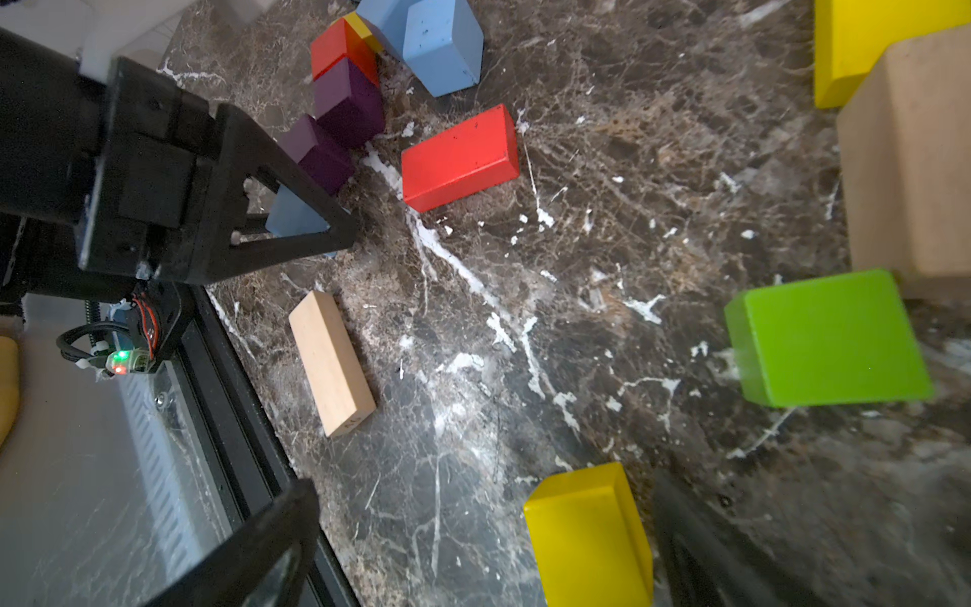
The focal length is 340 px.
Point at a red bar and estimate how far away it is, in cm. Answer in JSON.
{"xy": [457, 157], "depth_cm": 16.6}
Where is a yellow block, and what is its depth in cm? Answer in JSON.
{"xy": [588, 536], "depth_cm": 10.1}
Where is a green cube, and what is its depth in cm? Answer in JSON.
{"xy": [825, 336], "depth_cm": 8.5}
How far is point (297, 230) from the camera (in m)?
0.191
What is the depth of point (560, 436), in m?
0.138
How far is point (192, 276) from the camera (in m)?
0.137
